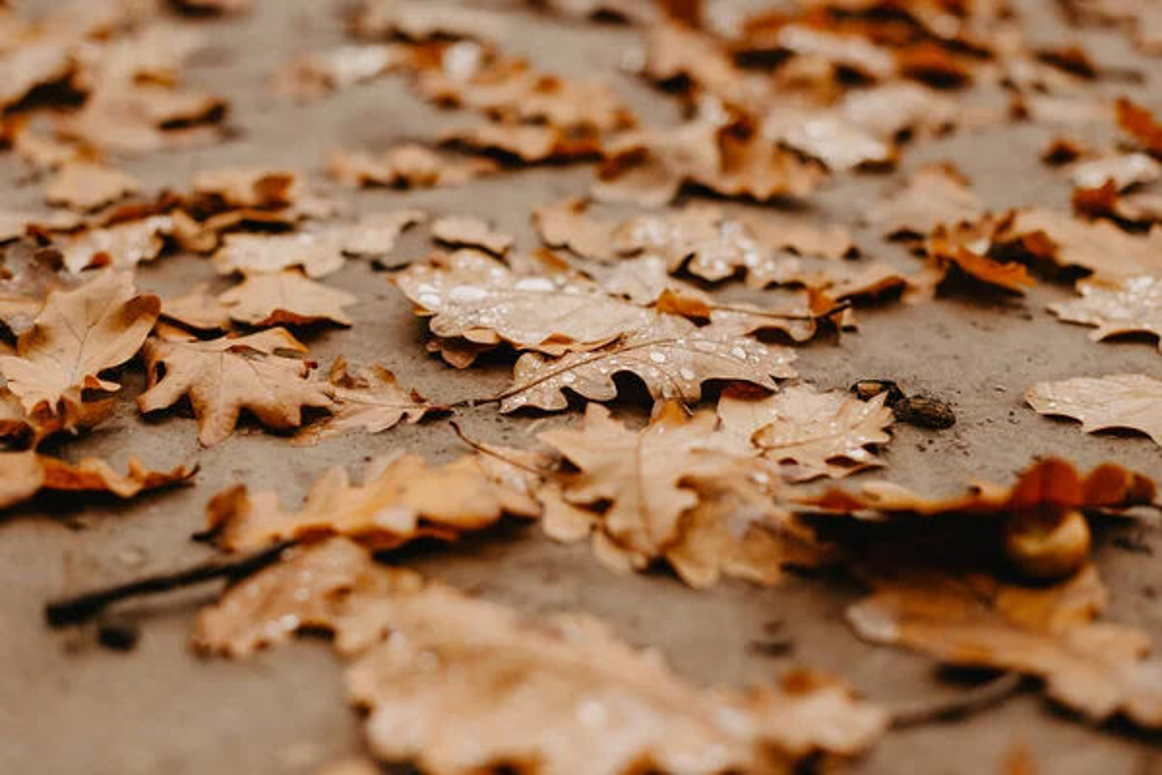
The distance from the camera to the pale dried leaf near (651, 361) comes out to 33 cm.
